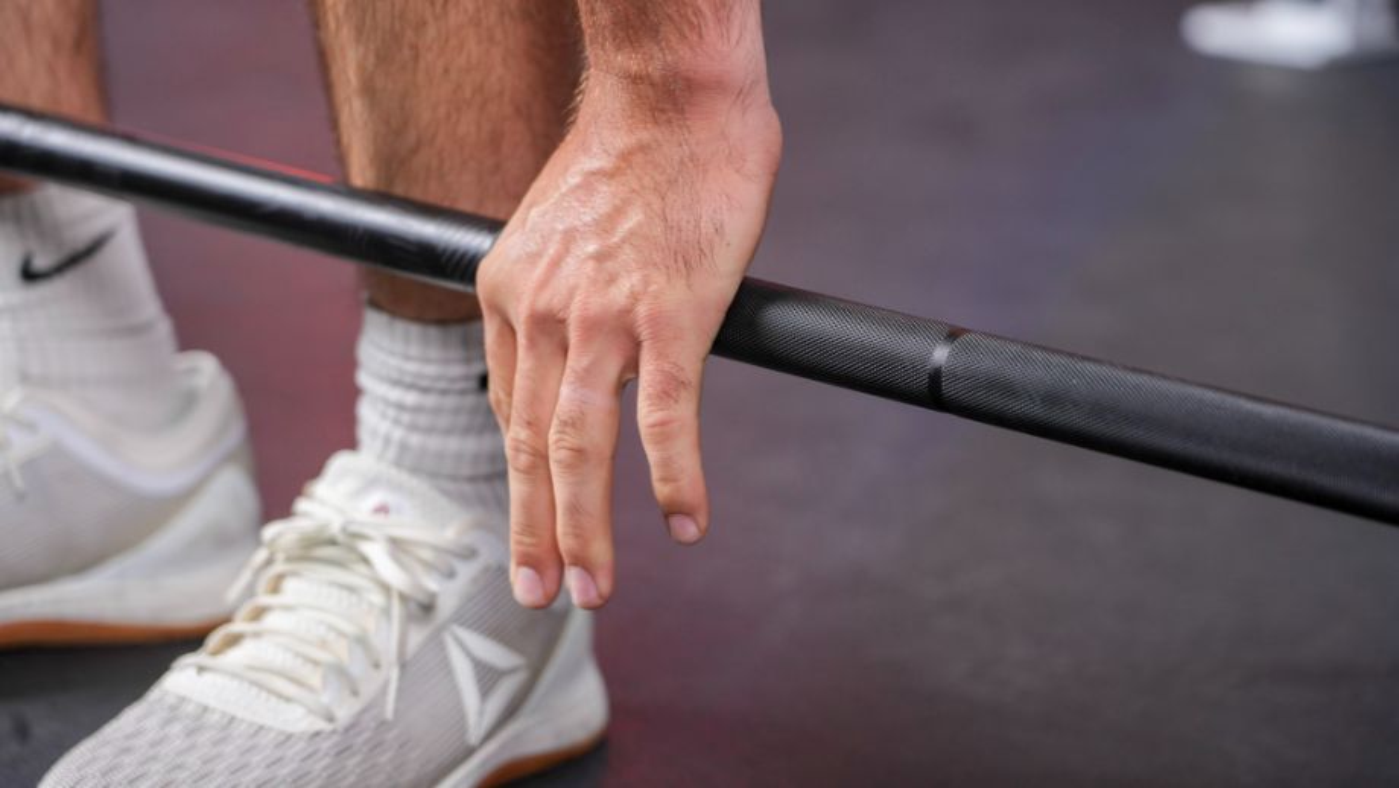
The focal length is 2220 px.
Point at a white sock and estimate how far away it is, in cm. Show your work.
Pixel: (431, 408)
Opposite edges: (373, 308), (502, 527)
Size in the image = sqrt((502 - 373)**2 + (527 - 308)**2) = 254 px
True size ~ 10.0 cm
Distance from the camera = focal length * true size / size in the image = 2220 * 10.0 / 254 = 87.4 cm
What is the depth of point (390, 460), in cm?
87.6
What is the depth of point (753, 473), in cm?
114.2
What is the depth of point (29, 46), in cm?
95.9
